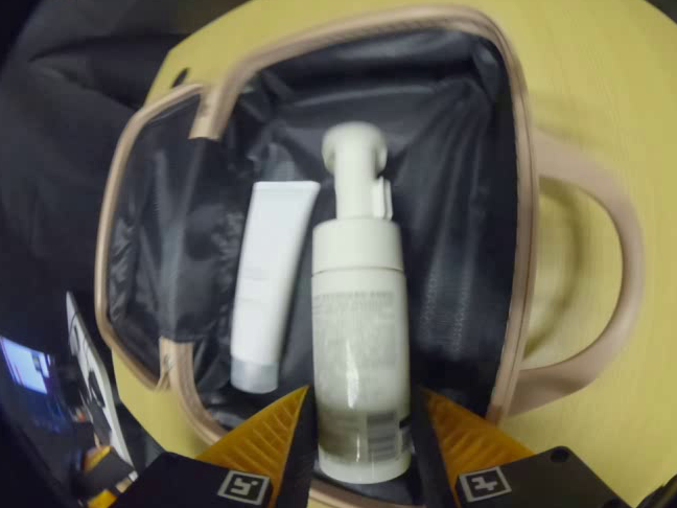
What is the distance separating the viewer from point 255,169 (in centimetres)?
25.5

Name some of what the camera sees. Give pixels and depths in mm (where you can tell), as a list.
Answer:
- tube [269,278]
- pump bottle [358,320]: 124 mm
- tan carry handle [632,270]
- table [632,121]

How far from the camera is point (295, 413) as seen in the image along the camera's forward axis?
0.12 m

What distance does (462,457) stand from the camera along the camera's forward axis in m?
0.08

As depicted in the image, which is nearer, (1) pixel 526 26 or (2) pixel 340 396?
(2) pixel 340 396

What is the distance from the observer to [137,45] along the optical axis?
403 millimetres

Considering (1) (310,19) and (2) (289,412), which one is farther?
(1) (310,19)

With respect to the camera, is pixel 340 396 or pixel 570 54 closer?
pixel 340 396

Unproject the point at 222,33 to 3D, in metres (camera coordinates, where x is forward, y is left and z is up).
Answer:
(0.286, 0.131, 0.273)

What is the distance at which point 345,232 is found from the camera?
0.14 metres

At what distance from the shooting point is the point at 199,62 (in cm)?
30.2

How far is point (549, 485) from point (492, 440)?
0.03 metres

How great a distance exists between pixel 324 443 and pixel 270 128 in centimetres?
24.4

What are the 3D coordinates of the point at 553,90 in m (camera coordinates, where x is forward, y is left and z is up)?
(0.203, -0.165, 0.149)

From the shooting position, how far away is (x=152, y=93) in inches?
14.01

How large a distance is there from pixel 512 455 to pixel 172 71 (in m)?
0.49

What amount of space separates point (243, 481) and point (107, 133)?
2.018ft

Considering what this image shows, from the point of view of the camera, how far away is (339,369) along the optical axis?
4.82 inches
